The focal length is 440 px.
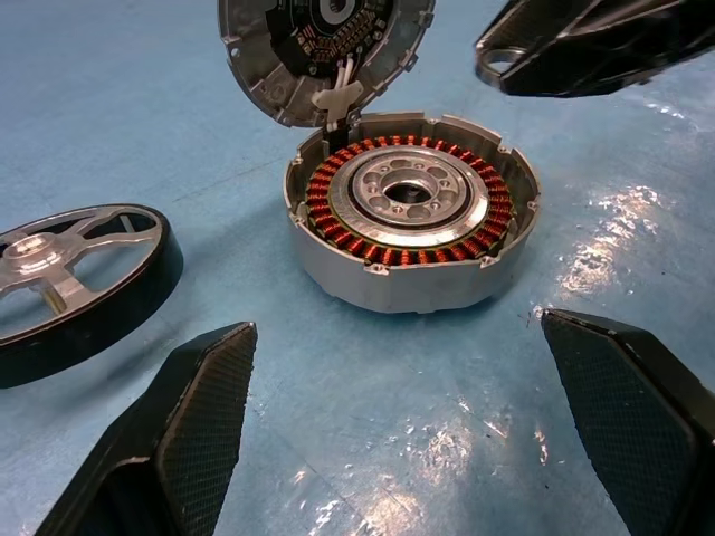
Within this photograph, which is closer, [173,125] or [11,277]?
[11,277]

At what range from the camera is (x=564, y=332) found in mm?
98

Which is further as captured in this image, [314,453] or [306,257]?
[306,257]

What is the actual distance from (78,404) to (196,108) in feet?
0.599

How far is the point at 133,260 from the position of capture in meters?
0.178

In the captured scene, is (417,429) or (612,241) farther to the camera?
(612,241)

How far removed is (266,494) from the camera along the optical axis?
12.2 centimetres

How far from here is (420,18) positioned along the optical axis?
6.85 inches

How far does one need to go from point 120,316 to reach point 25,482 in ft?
0.172

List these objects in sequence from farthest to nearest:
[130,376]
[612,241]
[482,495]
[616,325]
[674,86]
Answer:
[674,86], [612,241], [130,376], [482,495], [616,325]

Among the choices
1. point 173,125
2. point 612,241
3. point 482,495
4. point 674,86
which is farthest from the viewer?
point 674,86

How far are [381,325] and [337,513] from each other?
0.064 m

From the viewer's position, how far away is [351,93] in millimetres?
177

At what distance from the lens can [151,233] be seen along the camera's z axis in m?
0.153

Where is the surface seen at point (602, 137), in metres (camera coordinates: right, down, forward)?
(0.135, -0.074, 0.240)

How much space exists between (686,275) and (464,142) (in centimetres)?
10.6

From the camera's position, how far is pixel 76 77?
0.923 ft

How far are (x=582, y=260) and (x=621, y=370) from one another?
0.390 feet

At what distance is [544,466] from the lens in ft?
0.419

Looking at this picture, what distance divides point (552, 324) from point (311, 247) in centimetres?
7.7

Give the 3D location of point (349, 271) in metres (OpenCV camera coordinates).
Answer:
(-0.003, 0.000, 0.142)

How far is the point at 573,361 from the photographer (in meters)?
0.094

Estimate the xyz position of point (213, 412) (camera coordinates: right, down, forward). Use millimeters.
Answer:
(-26, 25, 78)
